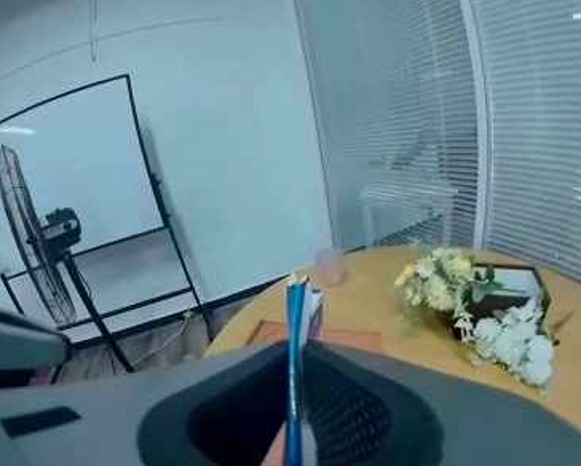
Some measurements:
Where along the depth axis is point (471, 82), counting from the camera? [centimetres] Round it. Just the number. 60
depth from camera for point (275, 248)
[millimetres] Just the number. 2005
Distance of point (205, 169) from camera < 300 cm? yes
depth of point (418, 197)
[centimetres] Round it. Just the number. 99
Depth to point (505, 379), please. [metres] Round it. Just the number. 0.31
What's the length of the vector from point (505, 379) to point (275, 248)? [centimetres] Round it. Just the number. 178
